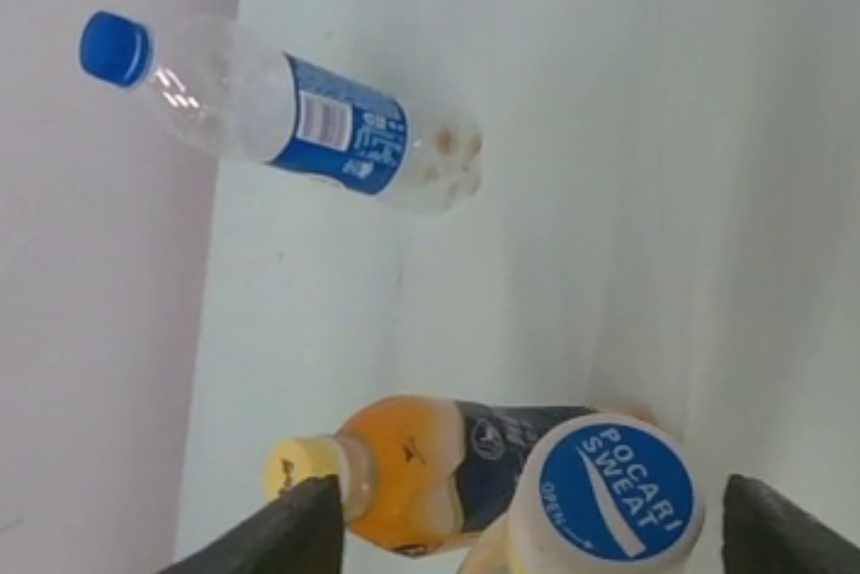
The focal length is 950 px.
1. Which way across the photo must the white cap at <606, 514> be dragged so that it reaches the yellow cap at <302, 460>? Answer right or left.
left
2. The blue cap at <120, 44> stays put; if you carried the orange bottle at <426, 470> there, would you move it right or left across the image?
left
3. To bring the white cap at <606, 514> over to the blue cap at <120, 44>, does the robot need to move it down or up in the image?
up
